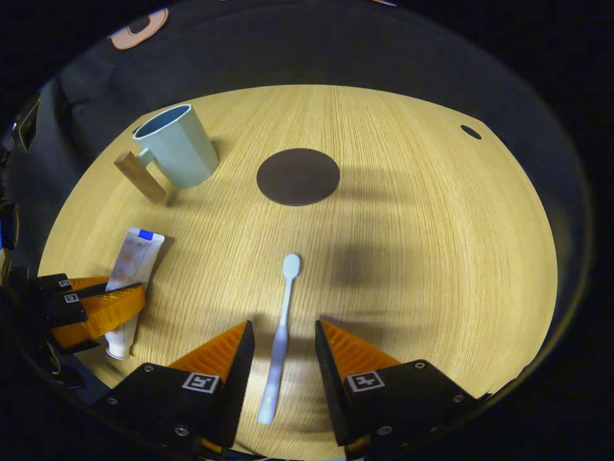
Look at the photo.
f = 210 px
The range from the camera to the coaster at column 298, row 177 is 20.0 centimeters.
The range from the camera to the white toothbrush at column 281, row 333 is 12.9 centimeters.
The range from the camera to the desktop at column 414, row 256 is 15.6 centimeters.
